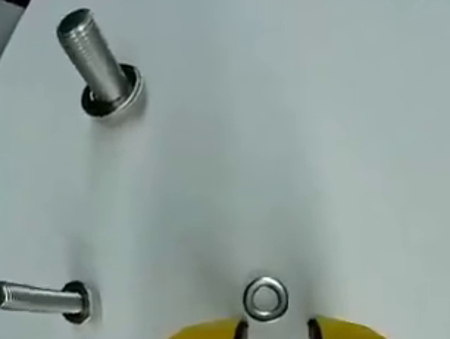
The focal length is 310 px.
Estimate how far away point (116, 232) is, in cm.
14.2
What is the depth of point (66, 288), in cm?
11.6
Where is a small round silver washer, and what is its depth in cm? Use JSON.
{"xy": [262, 314], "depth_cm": 12.7}
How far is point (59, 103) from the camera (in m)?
0.174
